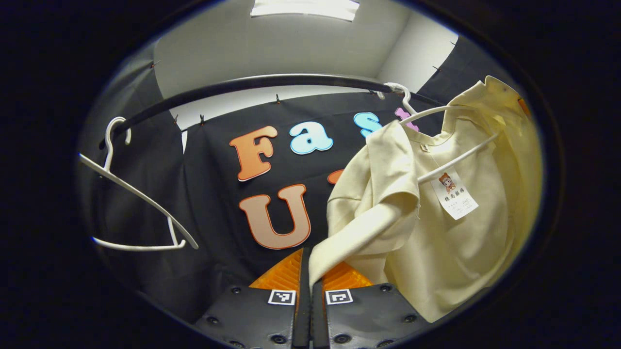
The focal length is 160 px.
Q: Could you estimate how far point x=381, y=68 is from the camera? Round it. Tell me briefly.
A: From the viewpoint of this photo, point x=381, y=68 is 76in away.
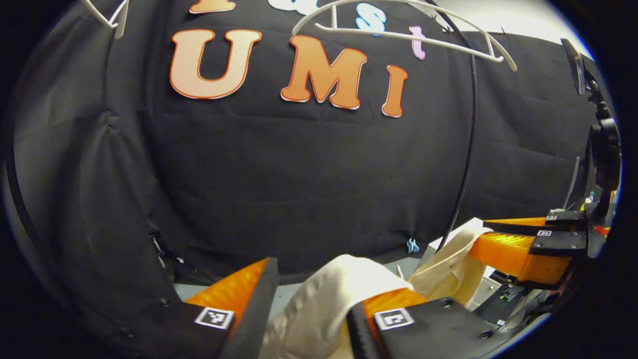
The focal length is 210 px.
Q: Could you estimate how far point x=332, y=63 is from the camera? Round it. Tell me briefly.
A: From the viewpoint of this photo, point x=332, y=63 is 27in away.
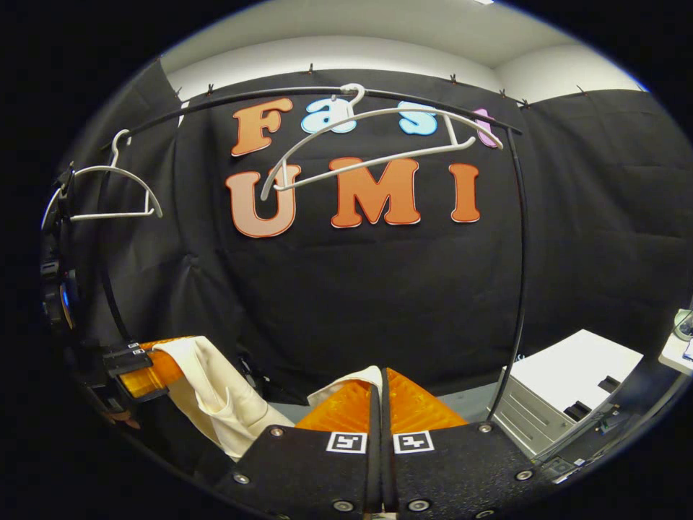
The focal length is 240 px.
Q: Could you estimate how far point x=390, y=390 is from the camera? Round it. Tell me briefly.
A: From the viewpoint of this photo, point x=390, y=390 is 4in away.
